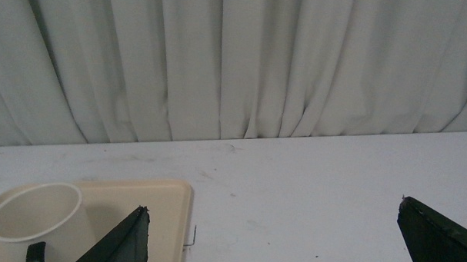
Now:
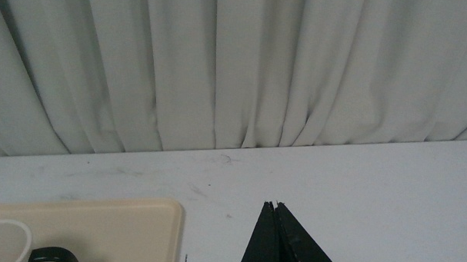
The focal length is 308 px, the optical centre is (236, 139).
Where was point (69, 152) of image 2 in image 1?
[87, 142]
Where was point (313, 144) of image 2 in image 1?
[310, 135]
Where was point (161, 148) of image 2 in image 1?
[171, 138]
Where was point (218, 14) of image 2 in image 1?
[223, 16]
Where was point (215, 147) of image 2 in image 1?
[220, 137]
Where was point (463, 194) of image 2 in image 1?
[444, 177]
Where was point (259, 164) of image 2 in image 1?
[260, 152]
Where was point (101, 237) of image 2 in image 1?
[120, 212]
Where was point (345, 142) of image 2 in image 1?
[339, 133]
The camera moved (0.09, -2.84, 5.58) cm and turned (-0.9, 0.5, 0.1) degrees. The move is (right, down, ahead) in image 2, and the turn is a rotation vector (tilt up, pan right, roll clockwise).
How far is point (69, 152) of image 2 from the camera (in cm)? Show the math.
In image 1: (87, 142)
Lens distortion: small
Corrected for the turn = (87, 142) rotated by (0.9, -0.5, -0.1) degrees = (84, 137)
Disparity in x = 84 − 69 = 15 px
Pixels from centre = 84 − 236 = -152 px
Depth = (focal length × move right − pixels from centre × move ahead) / disparity = (308 × 0.09 − (-152) × 5.58) / 15 = (27.72 − (-848.16)) / 15 = 875.88 / 15 = 58.4 cm
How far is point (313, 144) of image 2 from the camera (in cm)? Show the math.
In image 1: (310, 135)
Lens distortion: small
Corrected for the turn = (310, 135) rotated by (0.9, -0.5, -0.1) degrees = (307, 130)
Disparity in y = 130 − 144 = -14 px
Pixels from centre = 130 − 139 = -9 px
Depth = (focal length × move down − pixels from centre × move ahead) / disparity = (308 × (-2.84) − (-9) × 5.58) / (-14) = (-874.72 − (-50.22)) / (-14) = -824.5 / (-14) = 58.9 cm
